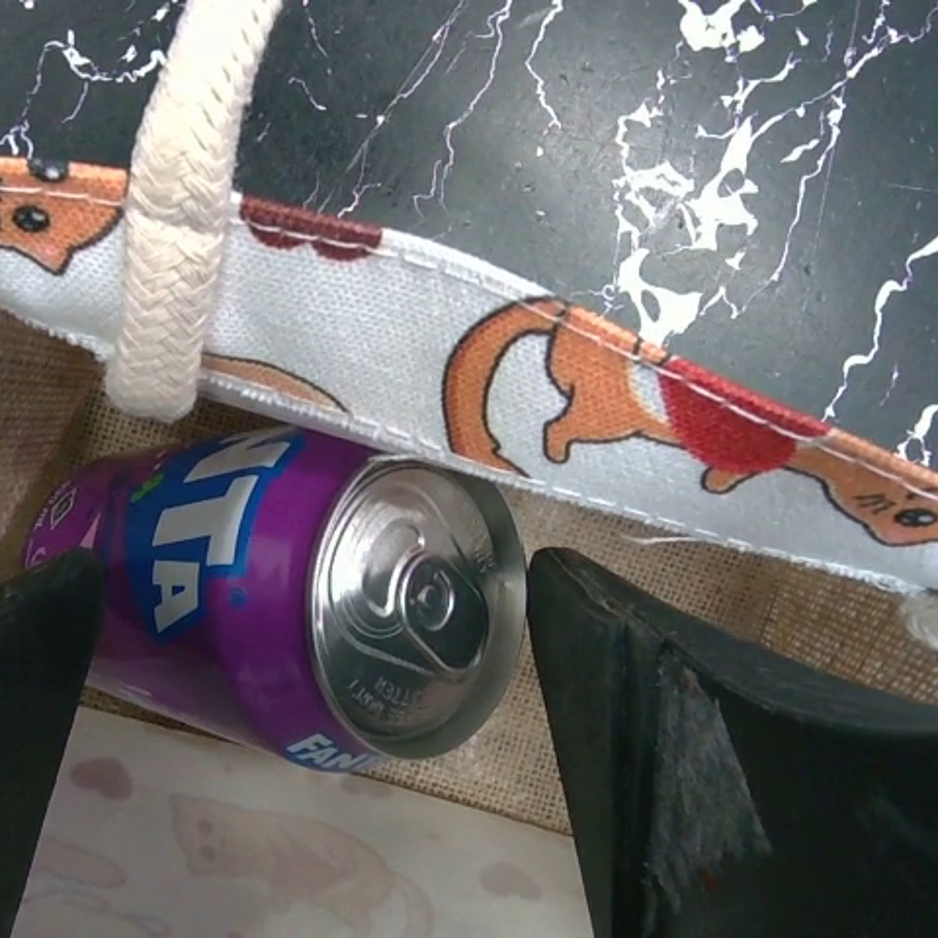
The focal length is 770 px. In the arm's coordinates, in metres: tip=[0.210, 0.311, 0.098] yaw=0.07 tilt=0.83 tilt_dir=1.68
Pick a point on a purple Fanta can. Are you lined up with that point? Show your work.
Purple Fanta can: pixel (319, 591)
Where the gripper would land if lowered vertically: (315, 562)
Offset right in the picture ≈ 0.002 m
Offset up in the picture ≈ 0.000 m
Picture right, in the arm's axes = (cos(yaw), sin(yaw)) = (cos(0.07), sin(0.07)) = (0.998, 0.070)
Picture up, in the arm's axes = (-sin(yaw), cos(yaw)) = (-0.070, 0.998)
Move = offset right * picture right + offset up * picture up = 0.002 * (0.998, 0.070) + 0.000 * (-0.070, 0.998) = (0.002, 0.000) m
New position = tip + move = (0.210, 0.311) + (0.002, 0.000) = (0.212, 0.311) m
Distance to move = sqrt(0.002^2 + 0.000^2) = 0.002 m
Lined up (within 0.02 m)? 0.002 < 0.02, so yes
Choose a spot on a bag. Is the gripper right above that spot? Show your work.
Bag: pixel (800, 542)
Where the gripper would land if lowered vertically: (315, 562)
Offset right in the picture ≈ 0.070 m
Offset up in the picture ≈ 0.010 m
Picture right, in the arm's axes = (cos(yaw), sin(yaw)) = (cos(0.07), sin(0.07)) = (0.998, 0.070)
Picture up, in the arm's axes = (-sin(yaw), cos(yaw)) = (-0.070, 0.998)
Move = offset right * picture right + offset up * picture up = 0.070 * (0.998, 0.070) + 0.010 * (-0.070, 0.998) = (0.069, 0.015) m
New position = tip + move = (0.210, 0.311) + (0.069, 0.015) = (0.279, 0.326) m
Distance to move = sqrt(0.069^2 + 0.015^2) = 0.071 m
Lined up (within 0.02 m)? 0.071 >= 0.02, so no
